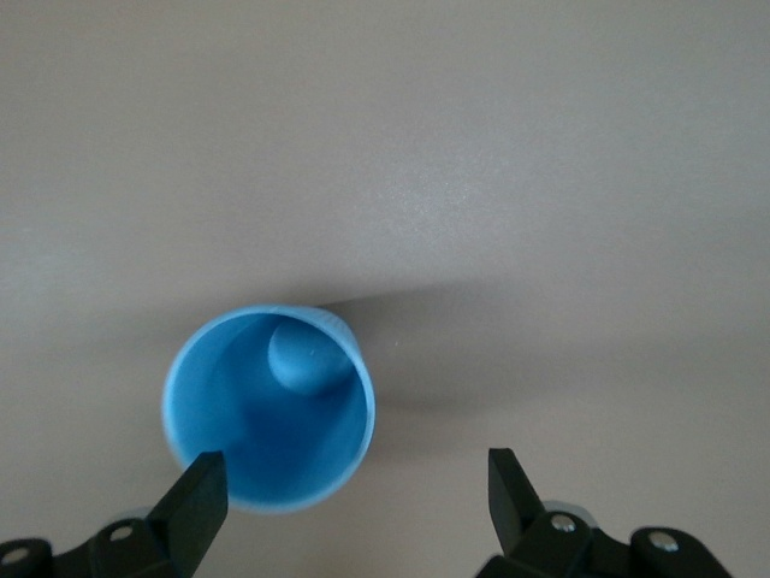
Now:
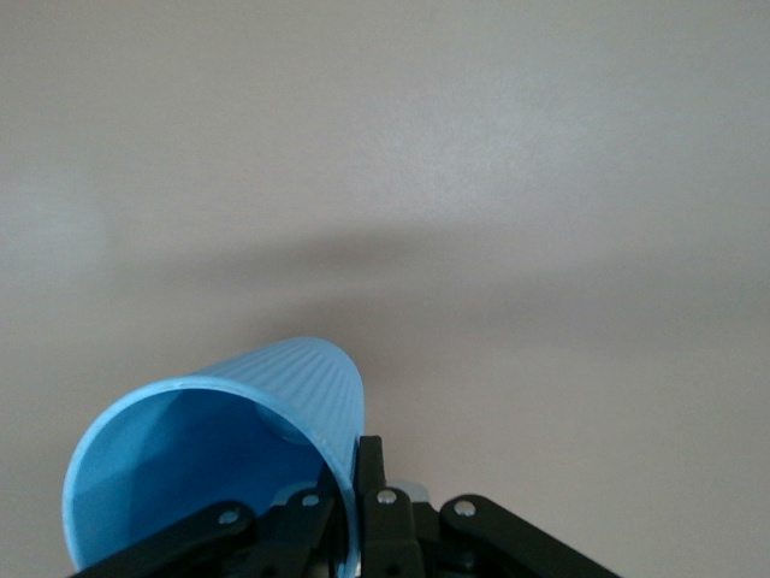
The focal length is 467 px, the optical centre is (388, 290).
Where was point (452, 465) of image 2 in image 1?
[434, 557]
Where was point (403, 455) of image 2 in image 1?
[369, 546]
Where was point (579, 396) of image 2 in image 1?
[594, 461]
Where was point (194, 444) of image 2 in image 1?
moved
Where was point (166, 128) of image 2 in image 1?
[63, 119]
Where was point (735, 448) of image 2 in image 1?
out of view
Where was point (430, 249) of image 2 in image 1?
[399, 273]
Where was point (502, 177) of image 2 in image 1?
[488, 182]
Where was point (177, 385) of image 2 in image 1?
moved
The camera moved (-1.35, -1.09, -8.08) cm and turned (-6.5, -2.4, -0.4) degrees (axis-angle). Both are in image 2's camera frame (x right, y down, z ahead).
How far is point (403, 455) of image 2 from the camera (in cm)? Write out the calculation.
In image 1: (369, 546)
Lens distortion: small
With the camera's turn undone = (369, 546) rotated by (6.5, 2.4, 0.4) degrees = (388, 481)
Disparity in y = 481 − 455 = 26 px
Pixels from centre = 481 − 290 = 191 px
Depth = (focal length × move down − pixels from centre × move ahead) / disparity = (467 × (-1.09) − 191 × (-8.08)) / 26 = (-509.03 − (-1543.28)) / 26 = 1034.25 / 26 = 39.8 cm
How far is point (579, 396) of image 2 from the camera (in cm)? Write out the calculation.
In image 1: (594, 461)
Lens distortion: small
With the camera's turn undone = (594, 461) rotated by (6.5, 2.4, 0.4) degrees = (609, 407)
Disparity in x = 609 − 579 = 30 px
Pixels from centre = 609 − 388 = 221 px
Depth = (focal length × move right − pixels from centre × move ahead) / disparity = (467 × (-1.35) − 221 × (-8.08)) / 30 = (-630.45 − (-1785.68)) / 30 = 1155.23 / 30 = 38.5 cm
